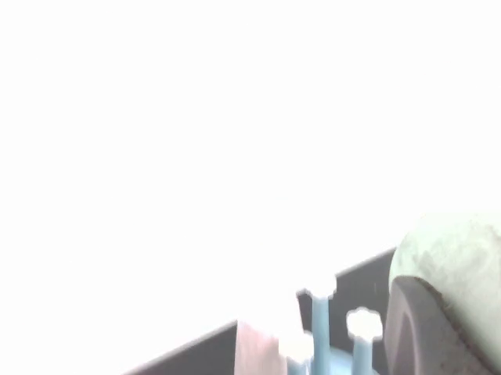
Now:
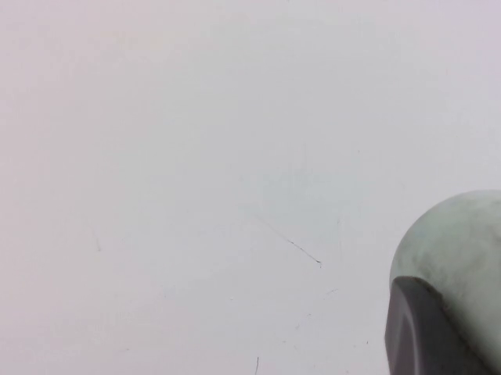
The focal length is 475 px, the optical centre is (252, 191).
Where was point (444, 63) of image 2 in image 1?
out of view
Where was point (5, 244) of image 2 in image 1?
out of view
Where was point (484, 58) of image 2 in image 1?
out of view
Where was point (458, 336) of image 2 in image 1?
on the gripper
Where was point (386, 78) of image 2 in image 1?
out of view
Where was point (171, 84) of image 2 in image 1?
out of view
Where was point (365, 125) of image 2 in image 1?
out of view
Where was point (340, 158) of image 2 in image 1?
out of view
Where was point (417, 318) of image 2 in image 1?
on the gripper
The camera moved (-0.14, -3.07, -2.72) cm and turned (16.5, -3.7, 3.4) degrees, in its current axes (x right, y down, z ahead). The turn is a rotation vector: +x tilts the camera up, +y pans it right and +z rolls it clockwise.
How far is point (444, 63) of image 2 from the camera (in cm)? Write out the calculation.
Same point in image 1: out of view, so can't triangulate
Estimated depth ≈ 64.2 cm
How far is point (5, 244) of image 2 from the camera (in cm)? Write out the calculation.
Same point in image 1: out of view, so can't triangulate
Estimated depth ≈ 46.0 cm
